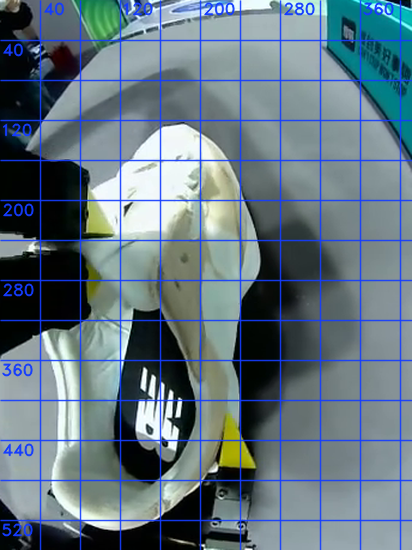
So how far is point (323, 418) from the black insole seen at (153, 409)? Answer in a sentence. The vector from point (323, 418) to the black insole seen at (153, 409) has a length of 11.9 centimetres.
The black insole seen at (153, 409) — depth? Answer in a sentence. Relative to the camera, the black insole seen at (153, 409) sits at a depth of 13.9 centimetres.
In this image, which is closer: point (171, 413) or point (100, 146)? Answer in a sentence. Comparing point (171, 413) with point (100, 146), the nearer to the camera is point (171, 413).
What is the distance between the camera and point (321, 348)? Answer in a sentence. The estimated depth of point (321, 348) from the camera is 16.6 centimetres.
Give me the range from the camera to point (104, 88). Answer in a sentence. The distance between the lens and point (104, 88) is 38.5 centimetres.
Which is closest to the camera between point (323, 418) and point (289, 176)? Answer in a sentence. When point (323, 418) and point (289, 176) are compared by distance to the camera, the closer is point (323, 418).
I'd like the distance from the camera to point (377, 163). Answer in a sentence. The z-distance from the camera to point (377, 163) is 20.3 centimetres.
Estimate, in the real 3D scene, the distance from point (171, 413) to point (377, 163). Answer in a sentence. distance from point (171, 413) to point (377, 163) is roughly 29.1 centimetres
